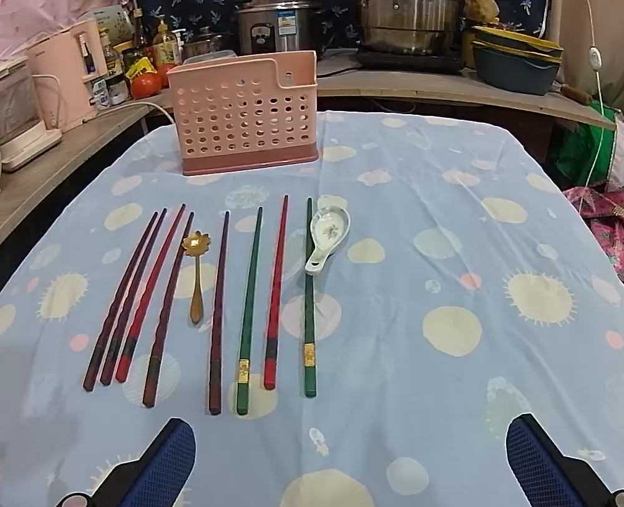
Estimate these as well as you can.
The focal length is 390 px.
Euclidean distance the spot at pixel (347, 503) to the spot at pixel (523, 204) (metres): 0.378
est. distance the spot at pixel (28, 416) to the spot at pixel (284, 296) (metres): 0.235
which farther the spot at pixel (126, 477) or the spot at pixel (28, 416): spot at pixel (28, 416)
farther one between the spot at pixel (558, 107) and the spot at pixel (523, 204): spot at pixel (558, 107)
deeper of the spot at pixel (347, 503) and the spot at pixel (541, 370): spot at pixel (541, 370)
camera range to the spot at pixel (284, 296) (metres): 0.305
